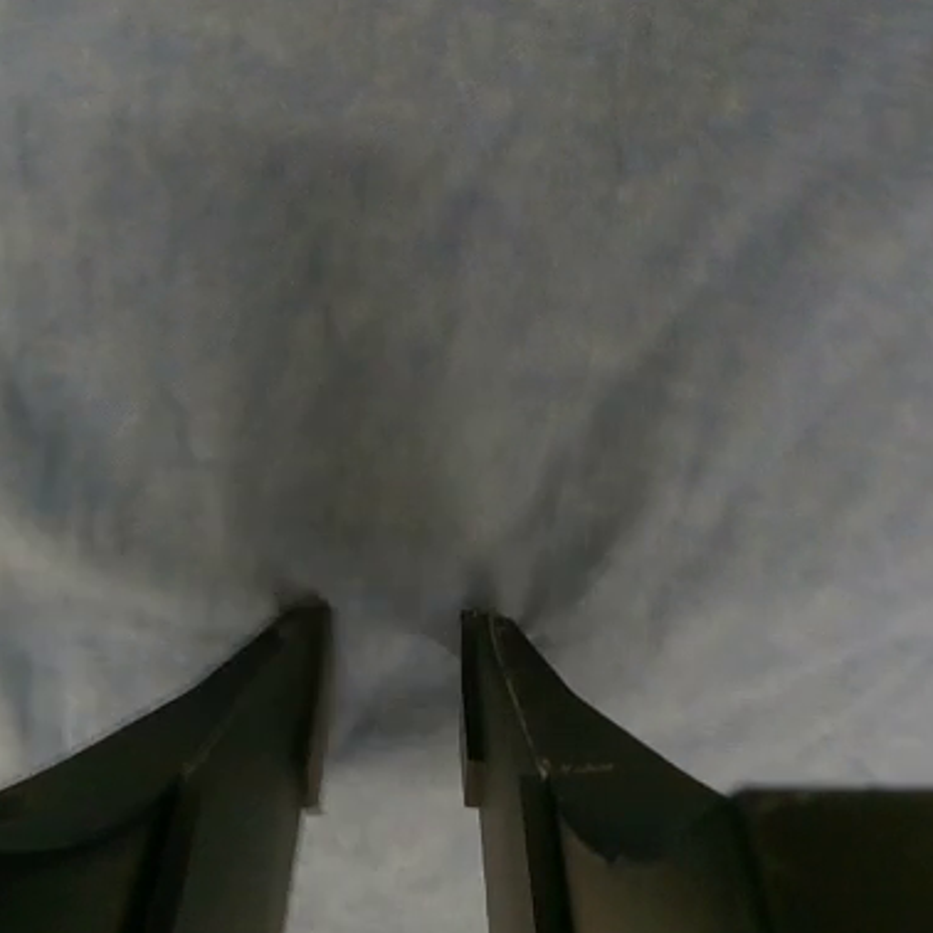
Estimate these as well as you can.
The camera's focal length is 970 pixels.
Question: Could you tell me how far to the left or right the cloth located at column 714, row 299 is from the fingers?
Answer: Right: 40 millimeters.

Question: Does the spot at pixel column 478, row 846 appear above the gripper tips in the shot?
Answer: No.

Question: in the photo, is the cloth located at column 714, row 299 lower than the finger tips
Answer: No.

